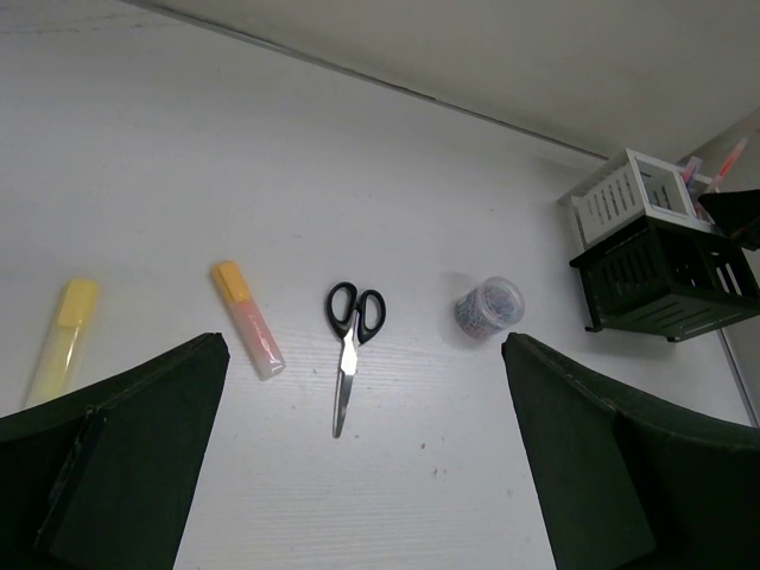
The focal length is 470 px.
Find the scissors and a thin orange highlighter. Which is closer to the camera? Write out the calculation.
Scissors: at (352, 329), depth: about 47.5 cm
Thin orange highlighter: at (267, 359), depth: about 42.3 cm
Depths: 42.3 < 47.5
Answer: thin orange highlighter
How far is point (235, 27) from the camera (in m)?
0.593
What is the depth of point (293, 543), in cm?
37.8
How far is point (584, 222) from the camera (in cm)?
67.6
